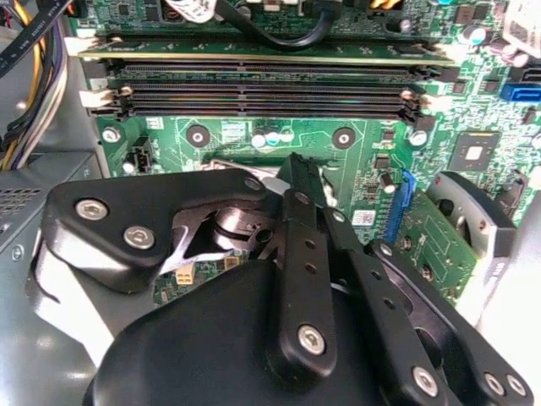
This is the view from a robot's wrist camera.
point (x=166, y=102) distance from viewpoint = 15.5 cm
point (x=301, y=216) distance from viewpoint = 11.1 cm
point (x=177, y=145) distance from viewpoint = 17.4 cm
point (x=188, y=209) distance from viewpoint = 9.1 cm
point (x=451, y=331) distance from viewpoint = 9.4 cm
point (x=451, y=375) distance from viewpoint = 8.7 cm
